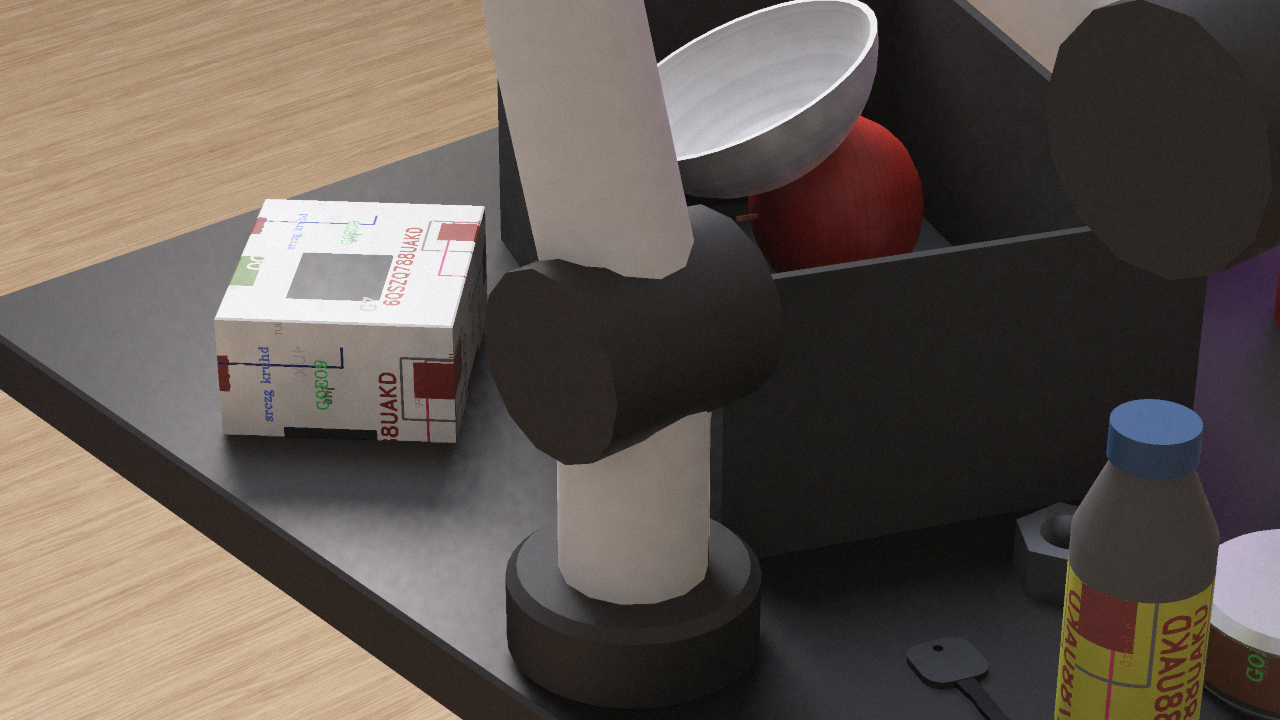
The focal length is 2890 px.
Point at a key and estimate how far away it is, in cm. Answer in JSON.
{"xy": [954, 671], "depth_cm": 104.3}
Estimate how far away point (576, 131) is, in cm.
95.7
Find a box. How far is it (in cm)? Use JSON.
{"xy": [353, 321], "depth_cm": 116.9}
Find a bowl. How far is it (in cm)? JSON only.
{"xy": [765, 89], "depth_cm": 129.2}
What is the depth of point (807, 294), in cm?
106.7
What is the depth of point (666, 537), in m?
1.01
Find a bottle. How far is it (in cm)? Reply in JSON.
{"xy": [1140, 575], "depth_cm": 93.8}
